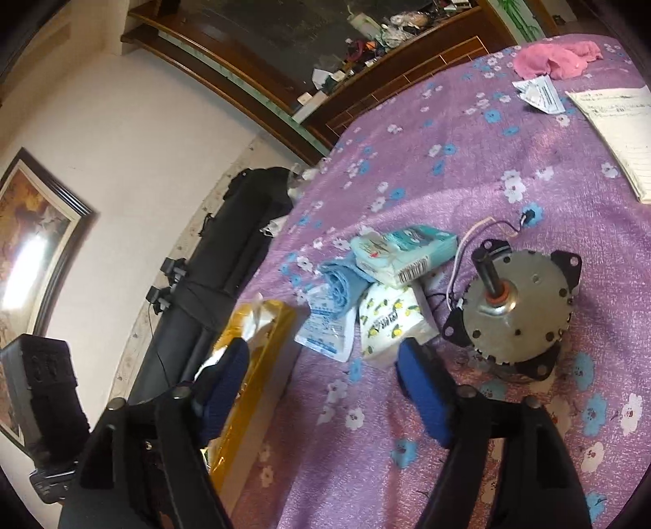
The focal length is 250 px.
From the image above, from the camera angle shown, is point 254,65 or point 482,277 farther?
point 254,65

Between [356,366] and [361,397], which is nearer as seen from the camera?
[361,397]

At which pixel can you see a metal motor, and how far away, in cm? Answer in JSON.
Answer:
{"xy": [517, 309], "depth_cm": 8.5}

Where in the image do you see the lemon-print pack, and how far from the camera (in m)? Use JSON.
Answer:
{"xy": [390, 321], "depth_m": 0.166}

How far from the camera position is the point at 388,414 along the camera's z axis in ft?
0.50

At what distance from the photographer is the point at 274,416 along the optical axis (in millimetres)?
241

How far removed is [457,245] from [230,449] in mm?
288

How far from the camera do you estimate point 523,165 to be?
0.530 feet

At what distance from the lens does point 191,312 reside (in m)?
1.11

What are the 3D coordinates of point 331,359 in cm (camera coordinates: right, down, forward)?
(0.7, 8.3, 23.3)

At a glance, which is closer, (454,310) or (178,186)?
(454,310)

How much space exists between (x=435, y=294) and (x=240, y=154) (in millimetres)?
1774

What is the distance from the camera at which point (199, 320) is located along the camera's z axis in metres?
1.12

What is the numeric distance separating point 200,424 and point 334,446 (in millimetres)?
145

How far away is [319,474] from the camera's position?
0.520 ft

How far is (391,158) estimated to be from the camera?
367 mm

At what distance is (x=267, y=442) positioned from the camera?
22.4 cm

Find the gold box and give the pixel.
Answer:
[252,366]

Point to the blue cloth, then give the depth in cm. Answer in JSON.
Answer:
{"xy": [341, 285], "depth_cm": 20.4}

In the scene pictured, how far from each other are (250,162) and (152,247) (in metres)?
0.89

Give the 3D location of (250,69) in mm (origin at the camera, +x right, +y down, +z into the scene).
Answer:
(-450, -1230, 1086)
